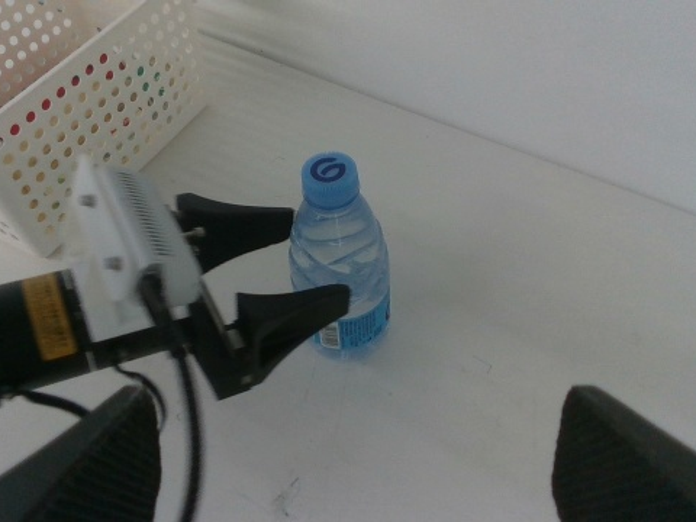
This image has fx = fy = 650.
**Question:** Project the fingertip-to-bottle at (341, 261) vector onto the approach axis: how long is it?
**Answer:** 26.1 cm.

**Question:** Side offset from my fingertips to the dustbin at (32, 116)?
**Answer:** 21.8 cm left.

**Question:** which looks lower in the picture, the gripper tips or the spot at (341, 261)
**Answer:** The gripper tips.

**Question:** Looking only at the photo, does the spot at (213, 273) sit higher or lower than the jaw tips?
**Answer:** Higher.

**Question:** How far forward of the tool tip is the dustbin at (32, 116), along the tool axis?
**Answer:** 38.3 cm.

